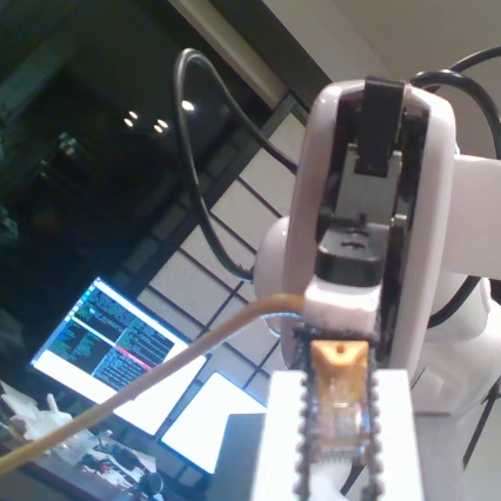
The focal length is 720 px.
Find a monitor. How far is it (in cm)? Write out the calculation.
Position in the image: (193, 436)
Opposite edges: (185, 458), (241, 389)
Size in pixels = √((241 − 185)² + (458 − 389)²) = 89 px
True size ≈ 28.1 cm
Distance from the camera = focal length × true size ÷ size in pixels = 720 × 28.1 ÷ 89 = 227.3 cm
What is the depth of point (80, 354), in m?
1.944
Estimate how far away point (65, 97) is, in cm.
267.3
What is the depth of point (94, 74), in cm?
272.7
